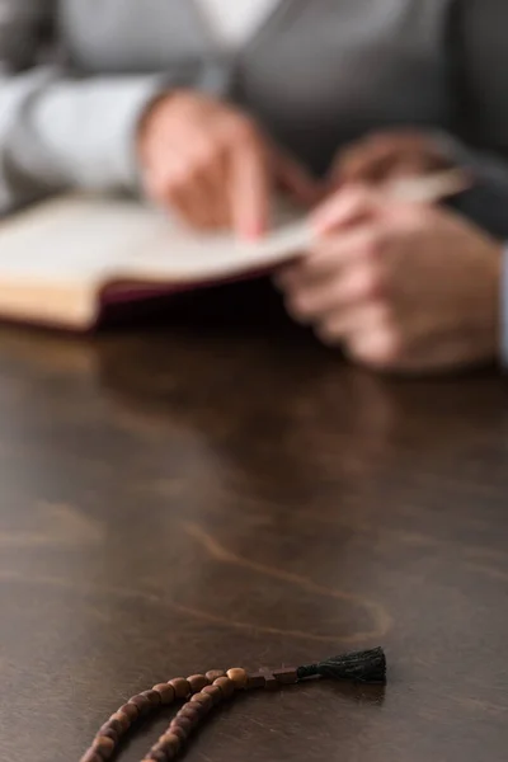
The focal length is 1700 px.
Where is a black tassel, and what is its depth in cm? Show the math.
Pixel: (349, 667)
Opposite edges: (297, 671), (385, 664)
Apparent size = √((385 − 297)² + (671 − 664)²) = 88 px
Real size ≈ 3.3 cm
Distance from the camera = focal length × real size ÷ apparent size = 1700 × 3.3 ÷ 88 = 63.8 cm
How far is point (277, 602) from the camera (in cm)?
67.8
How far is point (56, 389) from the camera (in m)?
0.882
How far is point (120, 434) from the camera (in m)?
0.824
